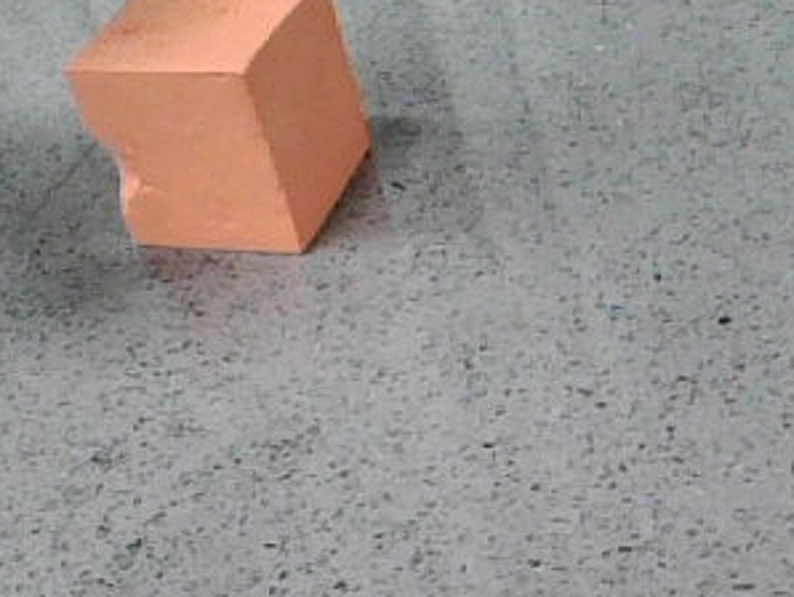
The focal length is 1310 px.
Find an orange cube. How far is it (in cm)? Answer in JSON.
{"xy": [217, 86], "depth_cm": 36.2}
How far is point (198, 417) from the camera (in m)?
0.35
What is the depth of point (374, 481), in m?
0.33
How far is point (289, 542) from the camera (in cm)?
31.5
